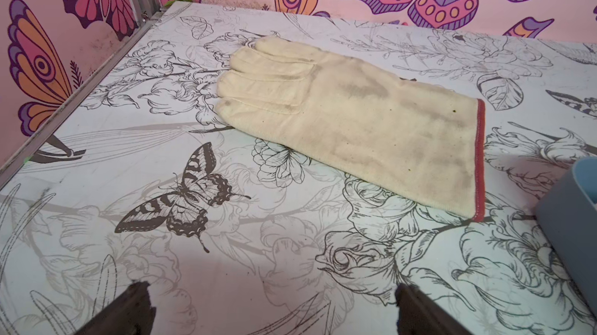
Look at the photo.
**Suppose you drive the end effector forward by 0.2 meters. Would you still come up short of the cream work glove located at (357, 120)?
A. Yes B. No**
B

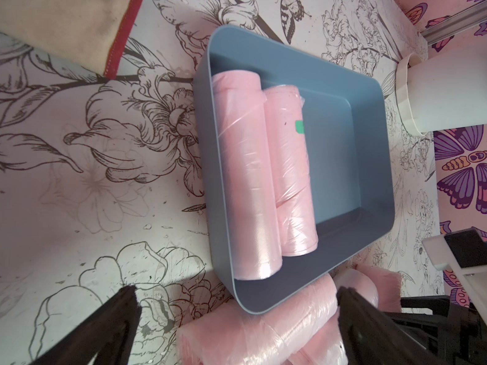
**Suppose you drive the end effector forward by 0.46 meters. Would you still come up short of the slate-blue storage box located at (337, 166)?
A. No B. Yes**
A

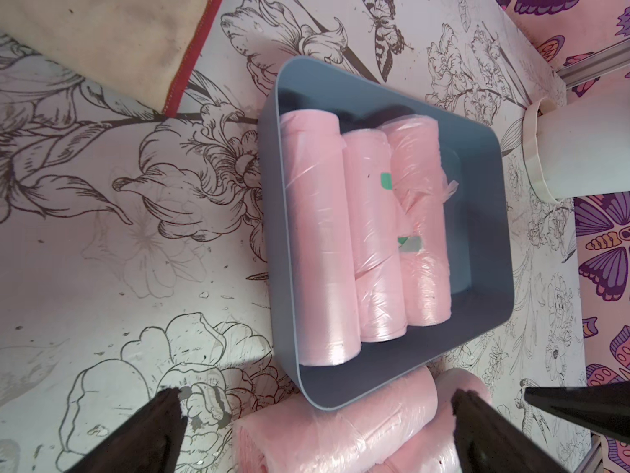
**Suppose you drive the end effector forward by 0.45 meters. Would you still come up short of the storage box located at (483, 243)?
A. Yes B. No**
B

